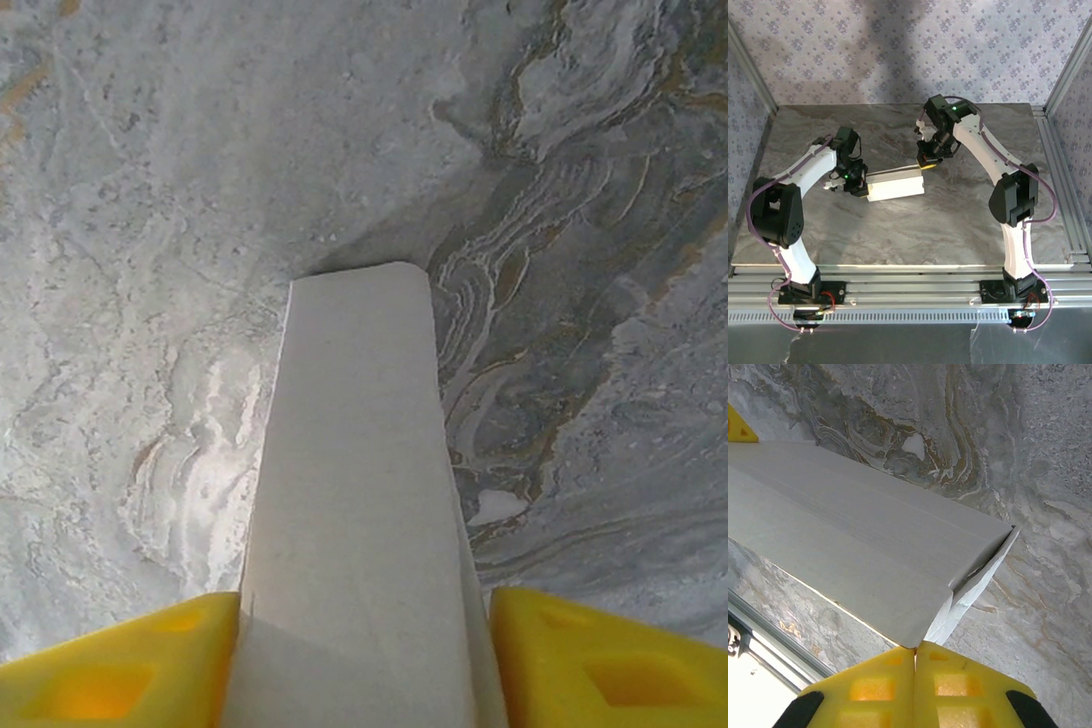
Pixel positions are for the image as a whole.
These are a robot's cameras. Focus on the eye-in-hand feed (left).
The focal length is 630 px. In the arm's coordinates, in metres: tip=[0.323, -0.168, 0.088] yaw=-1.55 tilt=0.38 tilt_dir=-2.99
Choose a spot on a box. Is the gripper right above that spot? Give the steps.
Box: pixel (356, 546)
Spot straight below the gripper: (347, 300)
Offset right in the picture ≈ -0.001 m
Offset up in the picture ≈ 0.014 m (measured in the arm's xy plane; from this camera angle, the point appears below the landing spot)
Picture right, in the arm's axes = (cos(yaw), sin(yaw)) = (cos(-1.55), sin(-1.55)) = (0.021, -1.000)
Picture up, in the arm's axes = (-sin(yaw), cos(yaw)) = (1.000, 0.021)
Move = offset right × picture right + offset up × picture up = -0.001 × (0.021, -1.000) + 0.014 × (1.000, 0.021) = (0.014, 0.001) m
Goal = tip + move = (0.323, -0.168) + (0.014, 0.001) = (0.337, -0.167) m
Distance to move = √(0.014² + 0.001²) = 0.014 m
Lined up (within 0.02 m)? 0.014 < 0.02, so yes
